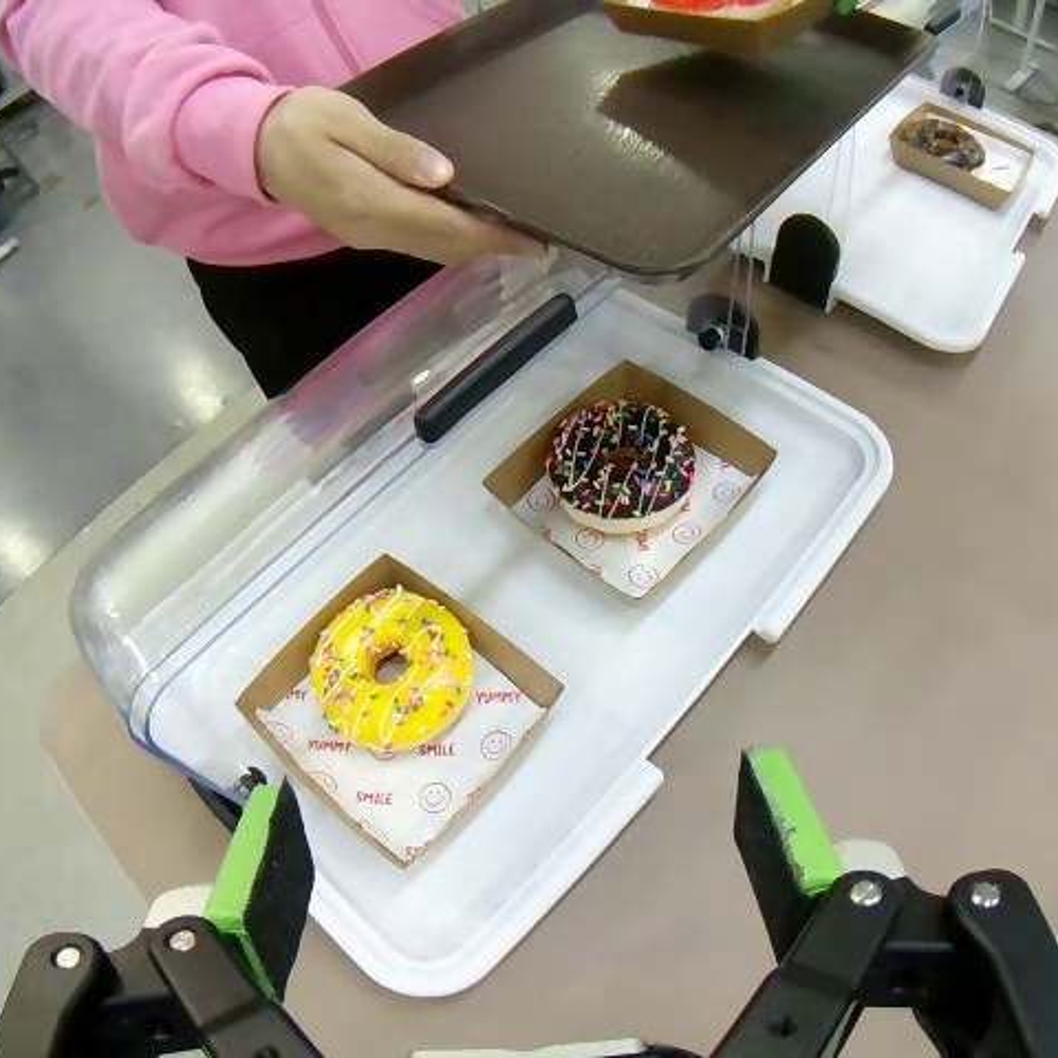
The sprinkled chocolate donut near (622, 457) is fixed in place; which horizontal direction should the yellow-iced sprinkled donut near (402, 715) be shifted to reach it?
1: right 2: left

1

Given a maximum jaw aperture of 20 cm, is the sprinkled chocolate donut near (622, 457) too wide to be grasped between the jaws?
1: Yes 2: No

2

Is the brown cardboard tray near (289, 666) sitting left or right of the sprinkled chocolate donut near (622, 457) in the photo?
1: left 2: right

1

Picture-wise, does getting the brown cardboard tray near (289, 666) to the sprinkled chocolate donut near (622, 457) require moving it down or up?
1: up 2: down

1

Is the yellow-iced sprinkled donut near (402, 715) too wide to grasp if the fingers open to 20 cm?
1: Yes 2: No

2

With the yellow-iced sprinkled donut near (402, 715) as the reference, is the sprinkled chocolate donut near (622, 457) down or up on screen?
1: down 2: up

2

